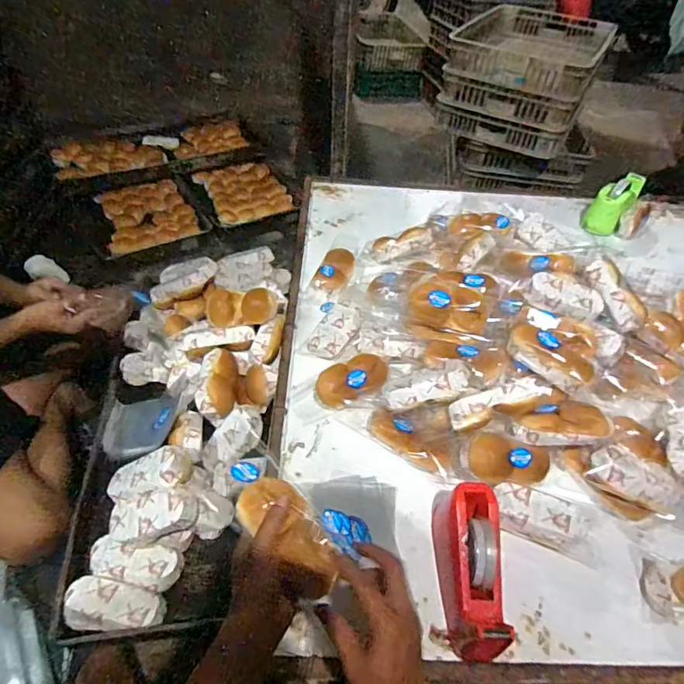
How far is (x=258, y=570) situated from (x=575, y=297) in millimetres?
686

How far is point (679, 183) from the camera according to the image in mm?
1337

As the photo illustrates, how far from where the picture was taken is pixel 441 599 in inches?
25.12

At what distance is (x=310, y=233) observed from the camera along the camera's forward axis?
1189mm

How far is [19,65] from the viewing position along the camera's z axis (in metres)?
1.58

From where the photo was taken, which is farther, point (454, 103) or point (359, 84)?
point (359, 84)

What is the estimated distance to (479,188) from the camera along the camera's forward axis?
1565 mm

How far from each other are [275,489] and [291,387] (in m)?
0.34

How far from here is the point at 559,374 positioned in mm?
751

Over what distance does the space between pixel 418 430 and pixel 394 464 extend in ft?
0.23

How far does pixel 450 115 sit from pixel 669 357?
1.03 metres

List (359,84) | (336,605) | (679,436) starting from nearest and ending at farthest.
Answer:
(336,605) < (679,436) < (359,84)

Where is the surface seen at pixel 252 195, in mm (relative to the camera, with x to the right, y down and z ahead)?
(-345, -563, 1768)

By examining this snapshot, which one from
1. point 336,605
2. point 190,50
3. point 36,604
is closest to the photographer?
point 336,605

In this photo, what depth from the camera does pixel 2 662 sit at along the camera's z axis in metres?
0.74

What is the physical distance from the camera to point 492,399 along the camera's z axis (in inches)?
27.67

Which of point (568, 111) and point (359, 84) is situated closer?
point (568, 111)

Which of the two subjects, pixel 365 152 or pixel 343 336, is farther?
pixel 365 152

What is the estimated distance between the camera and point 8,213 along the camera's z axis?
1.48m

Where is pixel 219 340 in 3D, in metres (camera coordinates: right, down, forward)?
(-0.241, -0.004, 0.898)

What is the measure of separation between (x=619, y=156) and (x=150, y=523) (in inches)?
61.99

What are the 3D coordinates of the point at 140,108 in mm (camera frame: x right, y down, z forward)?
(-900, -1042, 2051)

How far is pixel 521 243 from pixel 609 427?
0.53 metres
